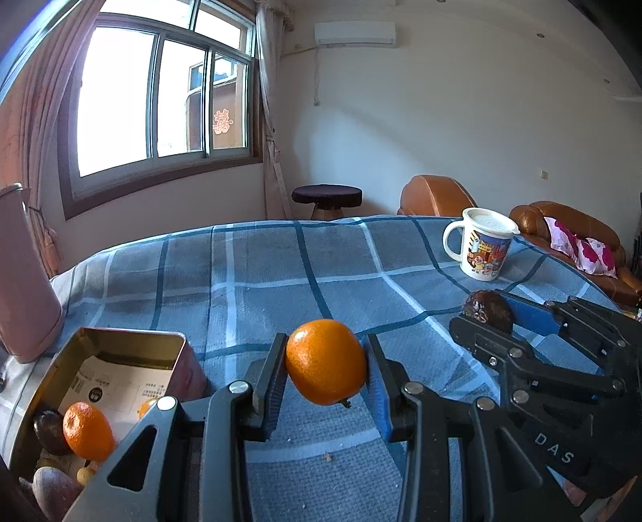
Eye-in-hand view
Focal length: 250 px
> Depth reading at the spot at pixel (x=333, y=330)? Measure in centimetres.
It's roughly 10.3 centimetres from the lens.
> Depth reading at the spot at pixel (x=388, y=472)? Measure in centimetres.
It's roughly 11.8 centimetres from the lens.
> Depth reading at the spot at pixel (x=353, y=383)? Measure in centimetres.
It's roughly 9.5 centimetres from the lens.
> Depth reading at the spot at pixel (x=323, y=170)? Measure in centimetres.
It's roughly 239.0 centimetres from the lens.
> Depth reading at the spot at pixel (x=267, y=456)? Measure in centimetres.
It's roughly 12.8 centimetres from the lens.
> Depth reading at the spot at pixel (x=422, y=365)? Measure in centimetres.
It's roughly 20.1 centimetres from the lens.
